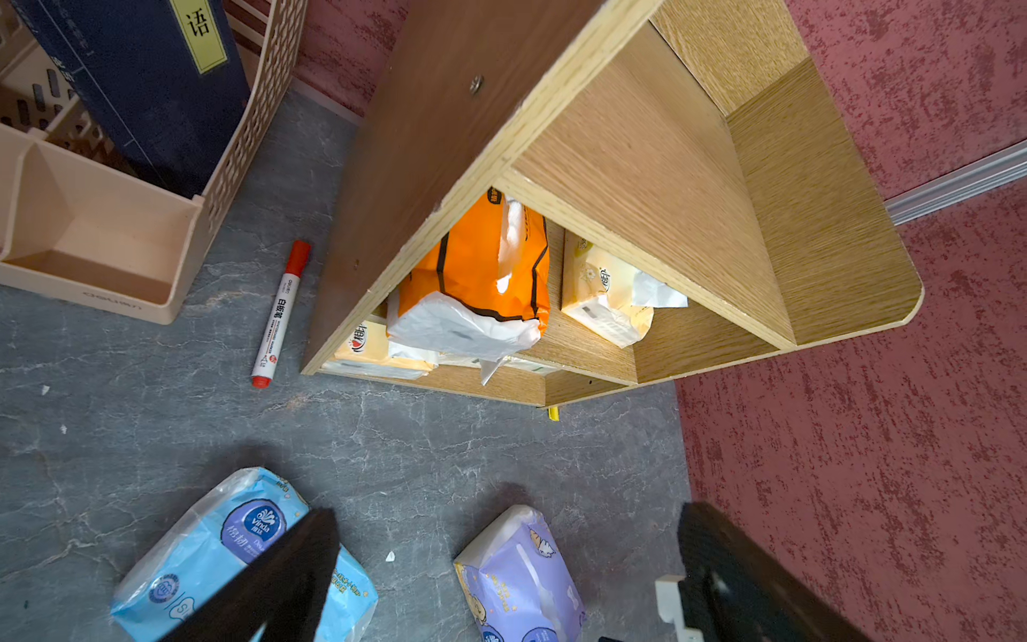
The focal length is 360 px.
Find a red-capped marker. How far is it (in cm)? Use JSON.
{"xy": [265, 364], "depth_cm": 32.6}
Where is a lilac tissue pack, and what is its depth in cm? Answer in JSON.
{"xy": [522, 596], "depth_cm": 35.9}
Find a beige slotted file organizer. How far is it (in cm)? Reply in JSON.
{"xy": [105, 242], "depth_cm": 29.0}
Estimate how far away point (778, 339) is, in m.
0.286
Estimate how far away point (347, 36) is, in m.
0.431
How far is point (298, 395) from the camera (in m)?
0.349
